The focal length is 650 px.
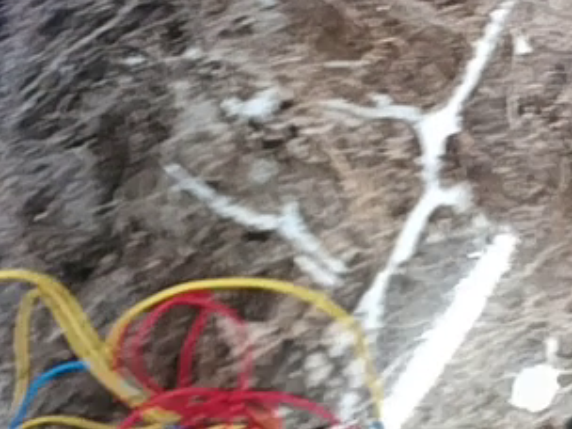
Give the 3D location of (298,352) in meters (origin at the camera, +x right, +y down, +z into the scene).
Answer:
(0.004, 0.046, 0.213)

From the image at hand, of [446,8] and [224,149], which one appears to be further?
[446,8]

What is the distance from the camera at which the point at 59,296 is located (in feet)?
0.666

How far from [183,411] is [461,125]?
0.144 m

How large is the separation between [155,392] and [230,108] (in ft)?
0.330

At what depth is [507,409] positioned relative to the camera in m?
0.221

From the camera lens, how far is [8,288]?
0.660 ft

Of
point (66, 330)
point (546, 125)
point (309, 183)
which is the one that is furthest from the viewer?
point (546, 125)

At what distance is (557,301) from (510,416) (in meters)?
0.047

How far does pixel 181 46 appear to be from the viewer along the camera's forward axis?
0.741 ft

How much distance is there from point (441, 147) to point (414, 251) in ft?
0.133

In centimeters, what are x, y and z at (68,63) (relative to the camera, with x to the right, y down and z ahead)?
(-7.8, -5.4, 21.8)

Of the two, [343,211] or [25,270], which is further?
[343,211]

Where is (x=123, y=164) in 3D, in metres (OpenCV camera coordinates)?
(-0.055, -0.017, 0.215)

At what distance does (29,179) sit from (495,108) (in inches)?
6.91

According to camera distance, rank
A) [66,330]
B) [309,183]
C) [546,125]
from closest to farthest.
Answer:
[66,330], [309,183], [546,125]

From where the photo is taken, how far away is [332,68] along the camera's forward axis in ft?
0.766

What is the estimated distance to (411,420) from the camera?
0.704ft

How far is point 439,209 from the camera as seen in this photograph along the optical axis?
23.0cm

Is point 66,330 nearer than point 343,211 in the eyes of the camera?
Yes

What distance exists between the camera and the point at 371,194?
0.227 m

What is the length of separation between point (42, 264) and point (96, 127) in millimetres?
51

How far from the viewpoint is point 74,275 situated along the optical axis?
0.206m
